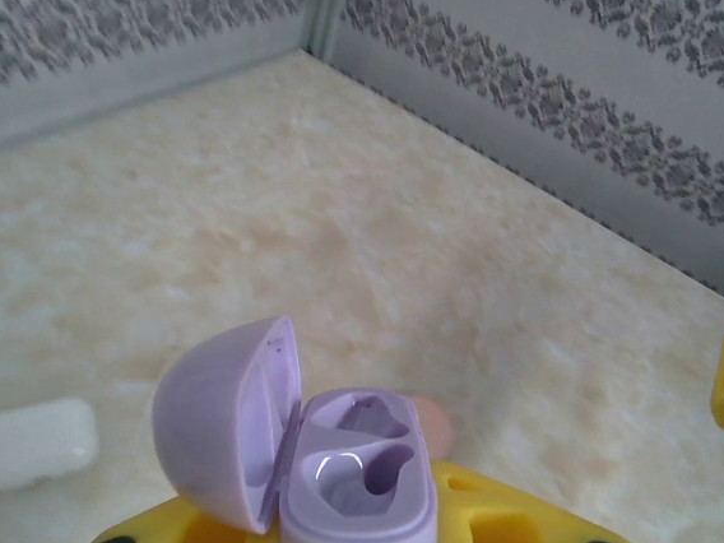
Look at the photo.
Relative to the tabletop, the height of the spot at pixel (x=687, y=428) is 0.00 metres.
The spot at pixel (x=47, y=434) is 0.02 metres above the tabletop.
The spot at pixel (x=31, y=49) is 0.06 metres above the tabletop.
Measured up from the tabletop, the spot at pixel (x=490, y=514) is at 0.25 metres.
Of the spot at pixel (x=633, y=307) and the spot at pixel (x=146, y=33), the spot at pixel (x=633, y=307) is lower.
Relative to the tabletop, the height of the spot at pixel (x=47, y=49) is 0.06 metres.
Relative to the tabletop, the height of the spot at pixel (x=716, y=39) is 0.20 metres.
